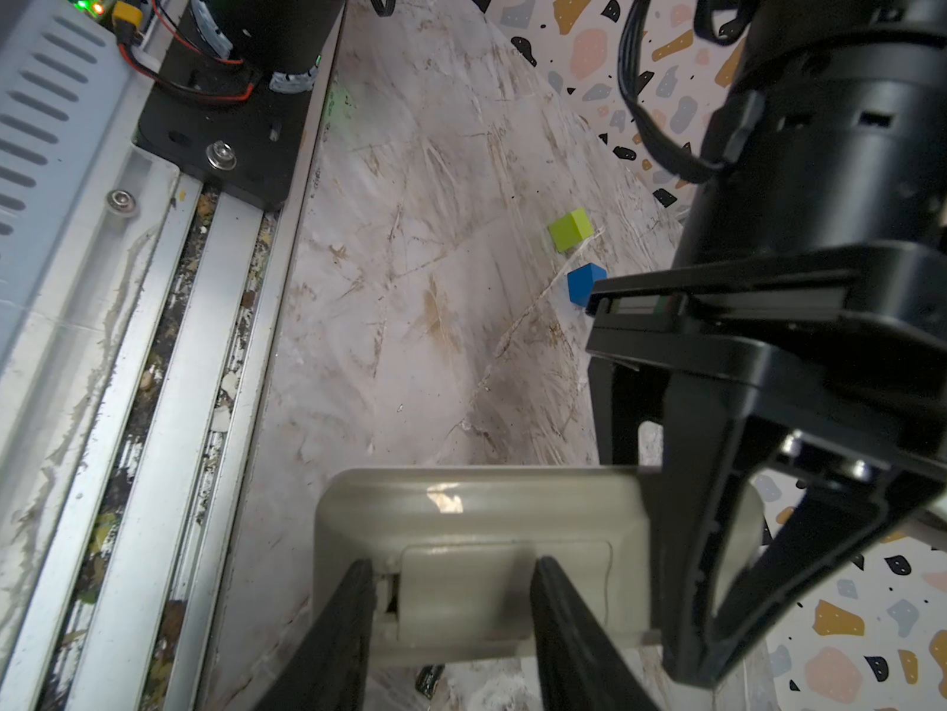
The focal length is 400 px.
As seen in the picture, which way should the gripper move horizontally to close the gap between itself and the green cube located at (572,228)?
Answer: right
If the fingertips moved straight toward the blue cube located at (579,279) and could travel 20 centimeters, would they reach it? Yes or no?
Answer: No.
